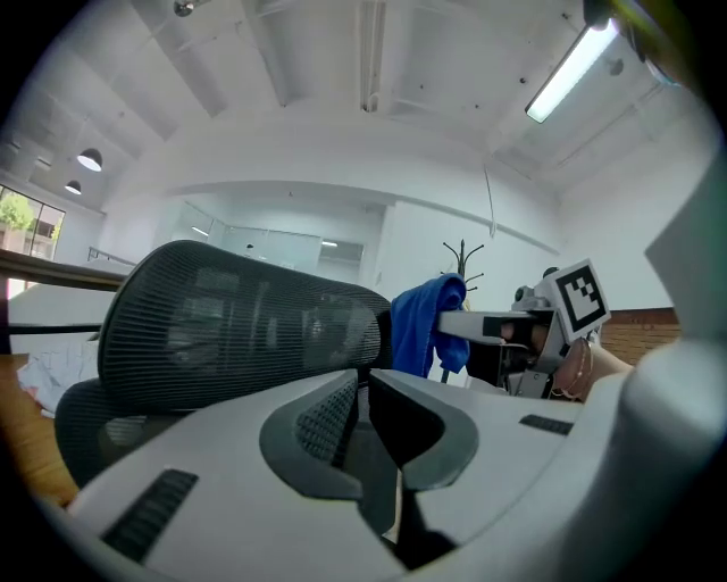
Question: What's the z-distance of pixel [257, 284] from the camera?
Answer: 175 millimetres

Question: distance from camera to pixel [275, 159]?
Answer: 1489 millimetres

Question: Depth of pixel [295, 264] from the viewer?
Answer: 3427 millimetres

